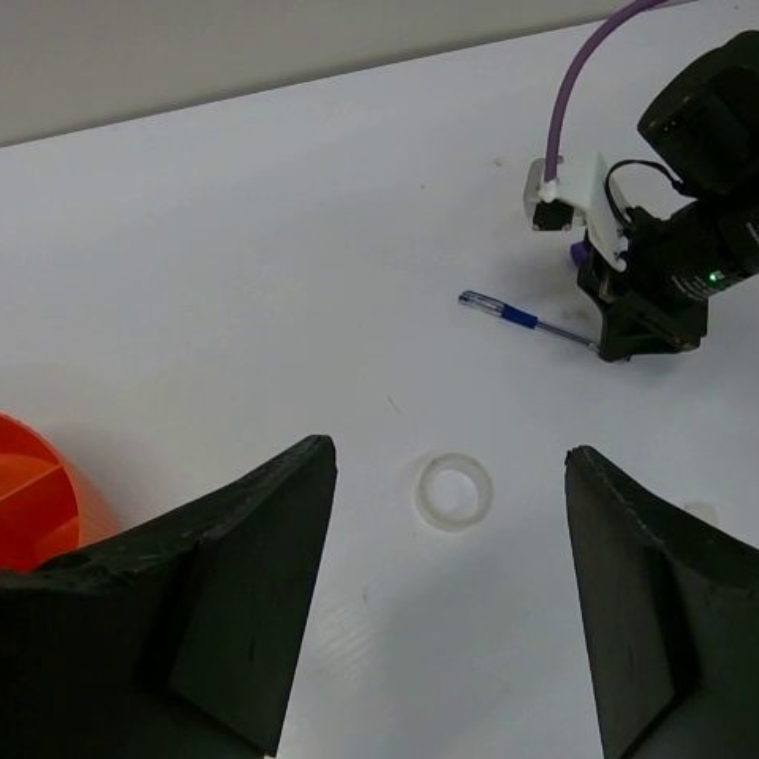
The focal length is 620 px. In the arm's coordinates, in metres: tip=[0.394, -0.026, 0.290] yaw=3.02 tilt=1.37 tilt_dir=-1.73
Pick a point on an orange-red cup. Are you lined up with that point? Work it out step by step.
Orange-red cup: pixel (33, 509)
Where the gripper would land if lowered straight down: (368, 610)
Offset right in the image ≈ -0.174 m
Offset up in the image ≈ 0.030 m
Image right, in the arm's axes = (cos(yaw), sin(yaw)) = (cos(3.02), sin(3.02)) = (-0.993, 0.121)
Image up, in the arm's axes = (-sin(yaw), cos(yaw)) = (-0.121, -0.993)
Move = offset right × image right + offset up × image up = -0.174 × (-0.993, 0.121) + 0.030 × (-0.121, -0.993) = (0.169, -0.051) m
New position = tip + move = (0.394, -0.026) + (0.169, -0.051) = (0.563, -0.077) m
Distance to move = √(0.169² + (-0.051)²) = 0.177 m
Lined up (within 0.02 m)? 0.177 ≥ 0.02, so no
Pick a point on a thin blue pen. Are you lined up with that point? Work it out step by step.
Thin blue pen: pixel (468, 299)
Where the gripper would land if lowered straight down: (368, 610)
Offset right in the image ≈ 0.059 m
Offset up in the image ≈ 0.241 m
Image right, in the arm's axes = (cos(yaw), sin(yaw)) = (cos(3.02), sin(3.02)) = (-0.993, 0.121)
Image up, in the arm's axes = (-sin(yaw), cos(yaw)) = (-0.121, -0.993)
Move = offset right × image right + offset up × image up = 0.059 × (-0.993, 0.121) + 0.241 × (-0.121, -0.993) = (-0.088, -0.232) m
New position = tip + move = (0.394, -0.026) + (-0.088, -0.232) = (0.306, -0.258) m
Distance to move = √((-0.088)² + (-0.232)²) = 0.248 m
Lined up (within 0.02 m)? 0.248 ≥ 0.02, so no
